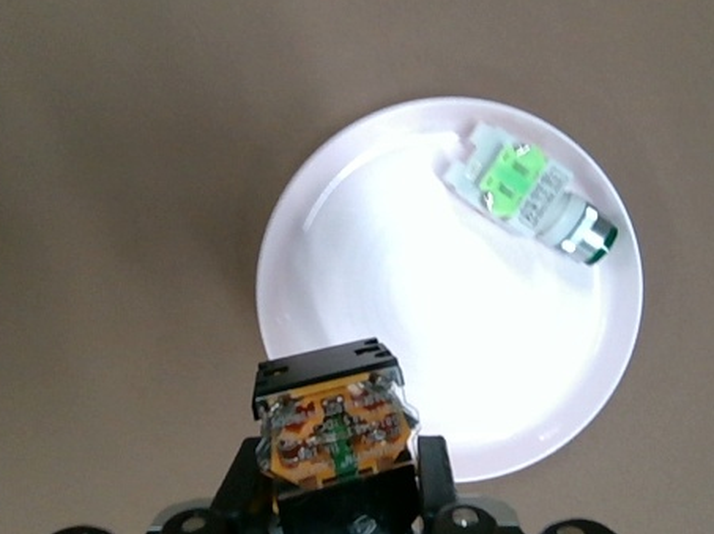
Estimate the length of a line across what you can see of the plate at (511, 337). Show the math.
Physical size ≈ 18.0 cm
Opposite edges: (300, 168), (620, 378)
Apparent size = √((620 − 300)² + (378 − 168)²) = 383 px
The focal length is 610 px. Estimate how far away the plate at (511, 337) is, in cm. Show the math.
Depth = focal length × physical size / apparent size = 610 × 18.0 / 383 = 28.7 cm
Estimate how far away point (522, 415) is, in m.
0.296
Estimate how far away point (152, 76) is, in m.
0.294
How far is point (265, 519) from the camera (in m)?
0.141
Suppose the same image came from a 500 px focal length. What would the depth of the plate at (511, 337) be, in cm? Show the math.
Depth = focal length × physical size / apparent size = 500 × 18.0 / 383 = 23.5 cm
